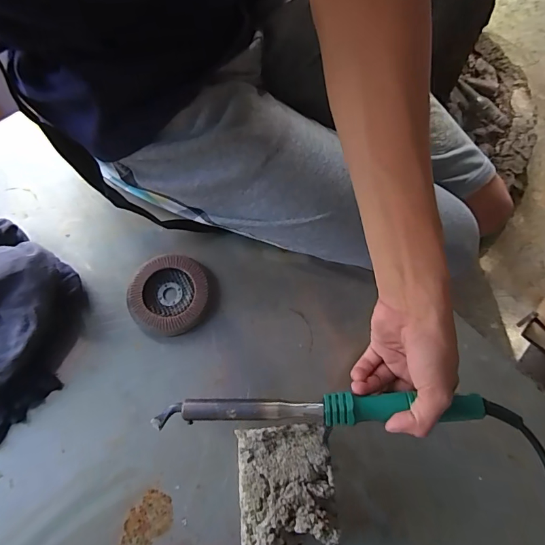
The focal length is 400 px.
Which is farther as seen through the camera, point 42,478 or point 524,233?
point 524,233

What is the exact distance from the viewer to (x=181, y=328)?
16.99 inches

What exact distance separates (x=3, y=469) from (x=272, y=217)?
14.30 inches

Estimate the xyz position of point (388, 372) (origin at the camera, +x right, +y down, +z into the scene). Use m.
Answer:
(0.105, 0.090, 0.367)

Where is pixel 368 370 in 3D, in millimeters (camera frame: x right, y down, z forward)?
(87, 88, 364)

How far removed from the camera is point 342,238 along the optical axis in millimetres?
403

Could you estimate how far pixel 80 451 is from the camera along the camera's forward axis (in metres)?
0.397

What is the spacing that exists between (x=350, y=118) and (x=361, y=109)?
1.3 cm

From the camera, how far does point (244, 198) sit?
0.390 meters

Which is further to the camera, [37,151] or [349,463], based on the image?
[37,151]

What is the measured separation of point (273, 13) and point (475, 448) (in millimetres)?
485

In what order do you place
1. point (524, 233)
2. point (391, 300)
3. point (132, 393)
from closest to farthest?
point (391, 300)
point (132, 393)
point (524, 233)

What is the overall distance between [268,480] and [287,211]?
0.239 m

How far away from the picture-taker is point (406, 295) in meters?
0.309

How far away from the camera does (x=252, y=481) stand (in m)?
0.330

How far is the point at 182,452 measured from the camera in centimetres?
39.7

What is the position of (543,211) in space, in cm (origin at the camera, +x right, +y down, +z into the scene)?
(91.6, -20.8, 136.7)

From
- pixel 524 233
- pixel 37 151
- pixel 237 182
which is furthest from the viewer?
pixel 524 233

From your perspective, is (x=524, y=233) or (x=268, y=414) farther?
(x=524, y=233)

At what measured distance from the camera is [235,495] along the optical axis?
0.384 metres

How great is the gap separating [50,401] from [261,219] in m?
0.291

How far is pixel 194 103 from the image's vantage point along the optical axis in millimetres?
362

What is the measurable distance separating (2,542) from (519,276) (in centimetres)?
143.7
